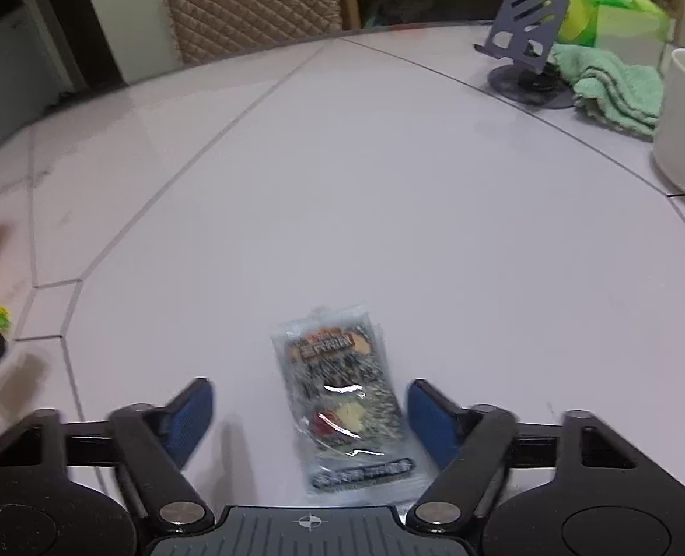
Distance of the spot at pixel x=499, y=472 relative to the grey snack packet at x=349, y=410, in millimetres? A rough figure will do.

85

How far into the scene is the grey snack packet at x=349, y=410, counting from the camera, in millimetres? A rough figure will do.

151

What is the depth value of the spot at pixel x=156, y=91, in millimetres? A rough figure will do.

443

